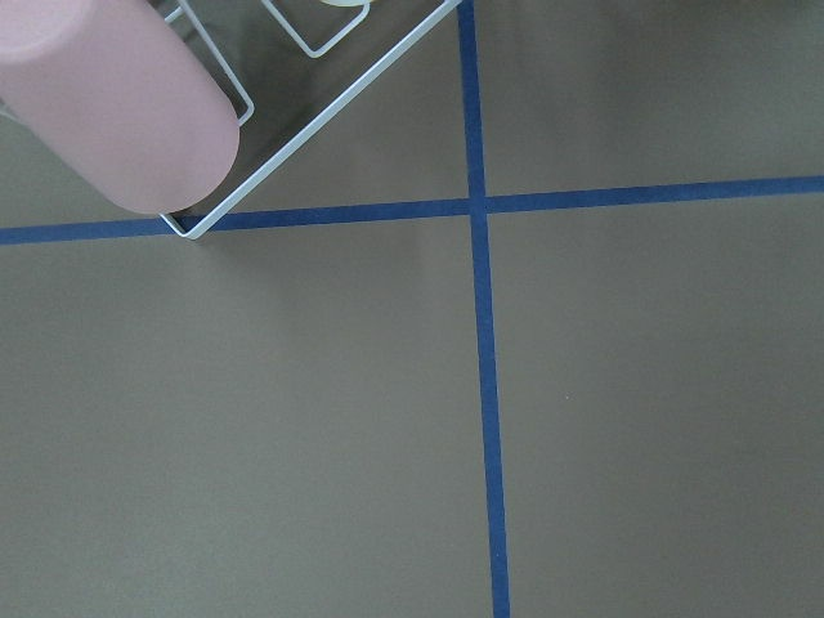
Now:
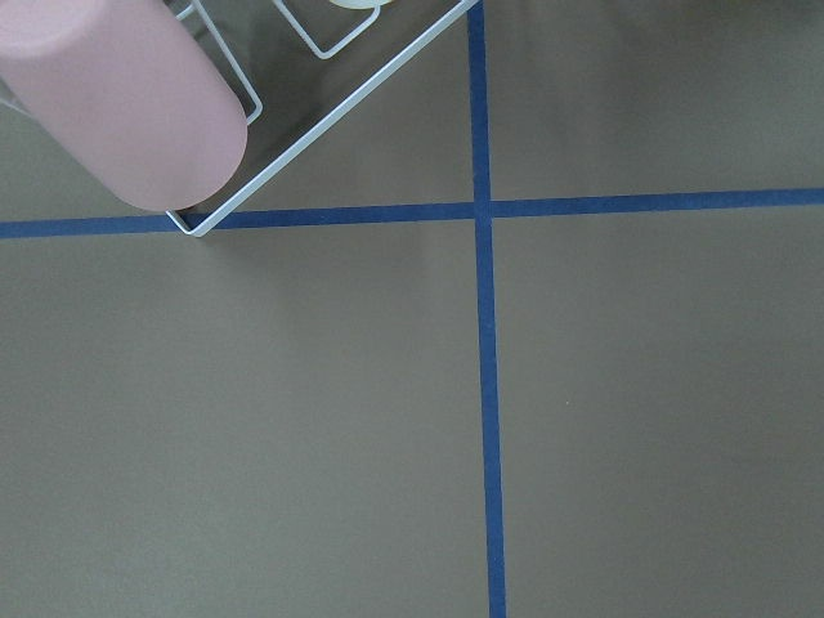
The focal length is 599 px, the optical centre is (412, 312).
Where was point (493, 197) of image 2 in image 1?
[488, 193]
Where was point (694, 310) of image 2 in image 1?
[692, 302]
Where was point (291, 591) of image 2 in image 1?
[294, 591]
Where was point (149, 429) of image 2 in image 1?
[149, 432]
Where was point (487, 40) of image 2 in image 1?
[478, 35]
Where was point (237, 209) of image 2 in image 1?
[232, 210]
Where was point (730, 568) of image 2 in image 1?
[733, 559]
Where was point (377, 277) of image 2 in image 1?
[374, 275]
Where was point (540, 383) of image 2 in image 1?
[538, 378]
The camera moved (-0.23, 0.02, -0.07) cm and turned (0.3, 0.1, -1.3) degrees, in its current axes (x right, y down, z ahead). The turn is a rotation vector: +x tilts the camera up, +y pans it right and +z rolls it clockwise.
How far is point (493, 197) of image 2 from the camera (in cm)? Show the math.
In image 1: (488, 193)
Lens distortion: small
Without the rotation = (488, 193) rotated by (-0.3, -0.1, 1.3) degrees = (490, 198)
Parallax in x = 490 - 493 = -3 px, too small to triangulate
Estimated depth ≈ 34.9 cm
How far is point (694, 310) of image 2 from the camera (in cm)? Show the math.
In image 1: (692, 302)
Lens distortion: small
Without the rotation = (692, 302) rotated by (-0.3, -0.1, 1.3) degrees = (691, 311)
Parallax in x = 691 - 694 = -3 px, too small to triangulate
Estimated depth ≈ 34.6 cm
